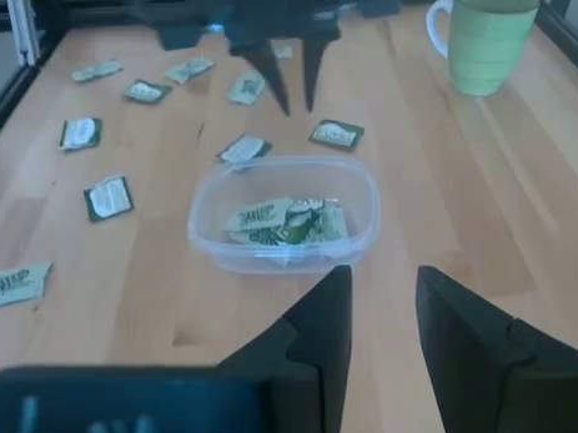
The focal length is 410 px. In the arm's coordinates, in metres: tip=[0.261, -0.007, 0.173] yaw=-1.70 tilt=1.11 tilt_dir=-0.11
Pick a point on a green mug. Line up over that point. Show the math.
Green mug: at (489, 23)
Spot straight below the gripper: below the image
Gap right in the image ≈ 0.135 m
Gap up in the image ≈ 0.369 m
Image right, in the arm's axes = (cos(yaw), sin(yaw)) = (cos(-1.70), sin(-1.70)) = (-0.129, -0.992)
Image up, in the arm's axes = (-sin(yaw), cos(yaw)) = (0.992, -0.129)
Move = gap right * image right + gap up * image up = 0.135 * (-0.129, -0.992) + 0.369 * (0.992, -0.129) = (0.349, -0.182) m
Target = tip + move = (0.261, -0.007) + (0.349, -0.182) = (0.610, -0.189) m
Length of the move = sqrt(0.349^2 + (-0.182)^2) = 0.394 m
Lined up before moving (within 0.02 m)? 0.394 >= 0.02, so no
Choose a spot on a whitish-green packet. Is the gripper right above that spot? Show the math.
Whitish-green packet: at (4, 287)
Spot straight below the gripper: below the image
Gap right in the image ≈ -0.286 m
Gap up in the image ≈ 0.118 m
Image right, in the arm's axes = (cos(yaw), sin(yaw)) = (cos(-1.70), sin(-1.70)) = (-0.129, -0.992)
Image up, in the arm's axes = (-sin(yaw), cos(yaw)) = (0.992, -0.129)
Move = gap right * image right + gap up * image up = -0.286 * (-0.129, -0.992) + 0.118 * (0.992, -0.129) = (0.154, 0.268) m
Target = tip + move = (0.261, -0.007) + (0.154, 0.268) = (0.415, 0.261) m
Length of the move = sqrt(0.154^2 + 0.268^2) = 0.309 m
Lined up (within 0.02 m)? 0.309 >= 0.02, so no
